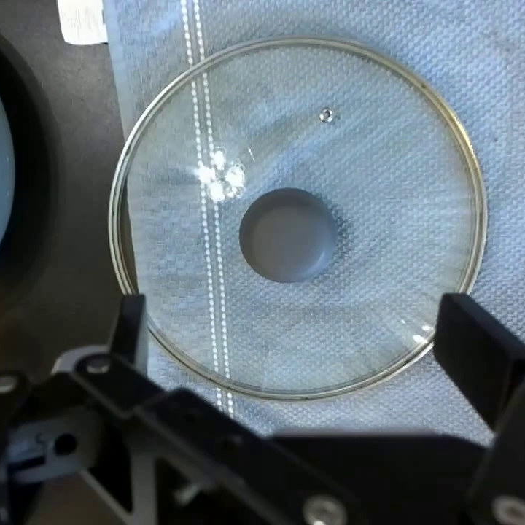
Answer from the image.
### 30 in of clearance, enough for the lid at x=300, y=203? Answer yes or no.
yes

